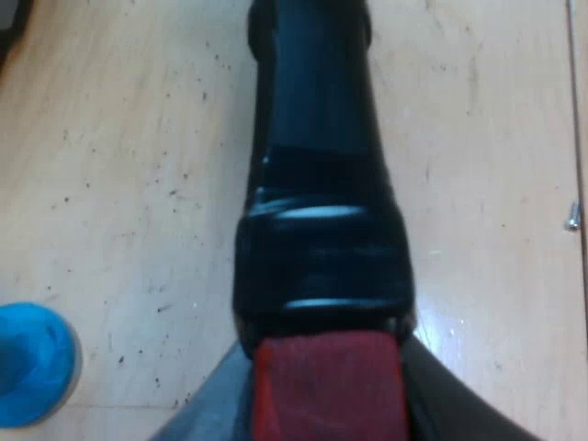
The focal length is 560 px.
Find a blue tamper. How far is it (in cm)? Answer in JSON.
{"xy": [32, 363], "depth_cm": 21.9}
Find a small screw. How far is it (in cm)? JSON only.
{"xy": [572, 219], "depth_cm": 24.3}
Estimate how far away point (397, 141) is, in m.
0.261
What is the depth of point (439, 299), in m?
0.236
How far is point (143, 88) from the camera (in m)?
0.280
